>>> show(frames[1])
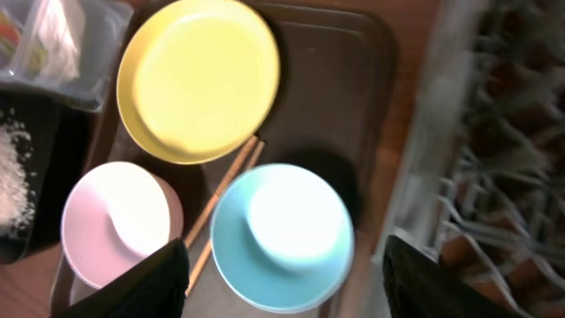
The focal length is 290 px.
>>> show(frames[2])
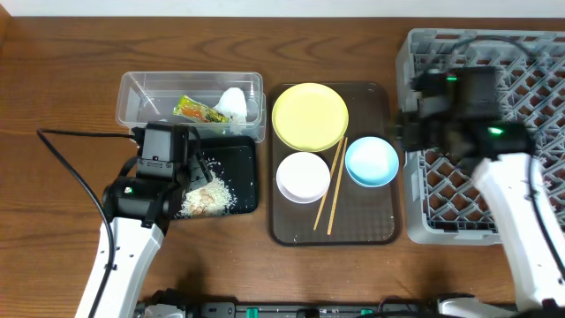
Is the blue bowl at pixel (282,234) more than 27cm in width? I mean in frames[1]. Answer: No
